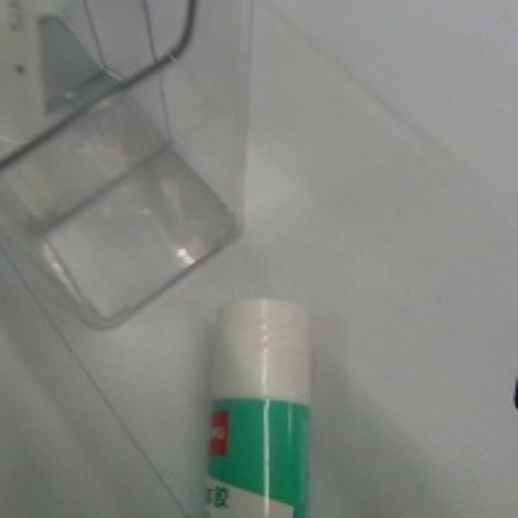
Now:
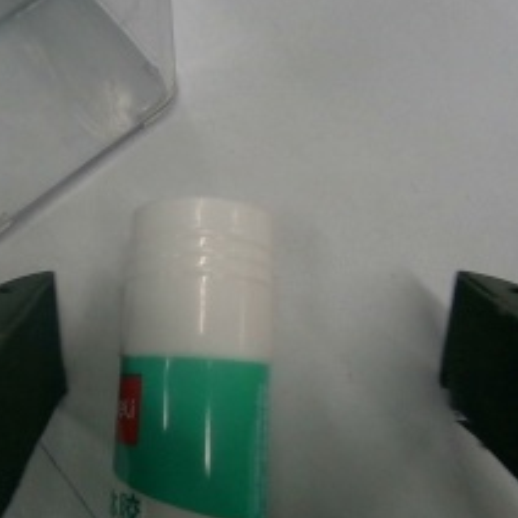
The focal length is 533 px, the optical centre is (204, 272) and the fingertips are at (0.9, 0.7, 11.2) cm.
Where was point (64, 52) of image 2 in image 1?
[166, 196]
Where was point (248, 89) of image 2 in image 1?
[291, 222]
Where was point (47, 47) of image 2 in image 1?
[154, 193]
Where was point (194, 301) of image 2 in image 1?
[260, 364]
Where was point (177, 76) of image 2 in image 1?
[244, 213]
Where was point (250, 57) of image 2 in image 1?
[293, 200]
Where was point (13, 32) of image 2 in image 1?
[132, 183]
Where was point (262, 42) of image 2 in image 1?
[301, 190]
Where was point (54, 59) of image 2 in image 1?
[159, 201]
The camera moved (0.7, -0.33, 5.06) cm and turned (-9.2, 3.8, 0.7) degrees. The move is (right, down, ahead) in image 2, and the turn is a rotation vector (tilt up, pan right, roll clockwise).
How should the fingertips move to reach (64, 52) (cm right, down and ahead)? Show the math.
In image 1: (166, 196)
Lens distortion: small
With the camera's turn undone = (166, 196) rotated by (9.2, -3.8, -0.7) degrees = (127, 106)
Parallax in x = 127 - 64 = 63 px
Pixels from centre = 127 - 204 = -77 px
Depth = (focal length * move right - pixels from centre * move ahead) / parallax = (533 * 0.7 - (-77) * 5.06) / 63 = (373.1 - (-389.62)) / 63 = 762.72 / 63 = 12.1 cm
Right of the camera = (x - centre x) * depth / focal length = (64 - 204) * 12.1 / 533 = -3.2 cm
Down from the camera = (y - centre y) * depth / focal length = (52 - 272) * 12.1 / 533 = -5.0 cm
Offset = (right, down, depth) - fingertips = (-3.2, -5.0, 12.1) - (0.9, 0.7, 11.2) = (-4.1, -5.7, 0.9) cm
Would closing now pinch that exact spot? no
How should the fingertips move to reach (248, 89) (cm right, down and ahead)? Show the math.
In image 1: (291, 222)
Lens distortion: small
With the camera's turn undone = (291, 222) rotated by (9.2, -3.8, -0.7) degrees = (256, 133)
Parallax in y = 133 - 89 = 44 px
Pixels from centre = 133 - 272 = -139 px
Depth = (focal length * move down - pixels from centre * move ahead) / parallax = (533 * (-0.33) - (-139) * 5.06) / 44 = (-175.89 - (-703.34)) / 44 = 527.45 / 44 = 12.0 cm
Right of the camera = (x - centre x) * depth / focal length = (248 - 204) * 12.0 / 533 = 1.0 cm
Down from the camera = (y - centre y) * depth / focal length = (89 - 272) * 12.0 / 533 = -4.1 cm
Offset = (right, down, depth) - fingertips = (1.0, -4.1, 12.0) - (0.9, 0.7, 11.2) = (0.1, -4.8, 0.8) cm
Would closing now pinch that exact spot? no
